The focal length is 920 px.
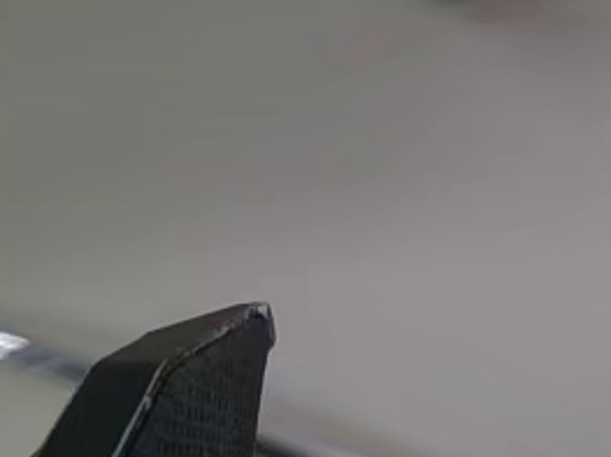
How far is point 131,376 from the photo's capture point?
0.255 ft

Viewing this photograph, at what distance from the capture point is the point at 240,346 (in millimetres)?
95

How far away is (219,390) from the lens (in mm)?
89

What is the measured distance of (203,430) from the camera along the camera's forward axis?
83 millimetres

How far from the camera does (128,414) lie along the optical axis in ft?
0.237

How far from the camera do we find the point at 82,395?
0.251ft

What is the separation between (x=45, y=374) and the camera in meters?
0.168
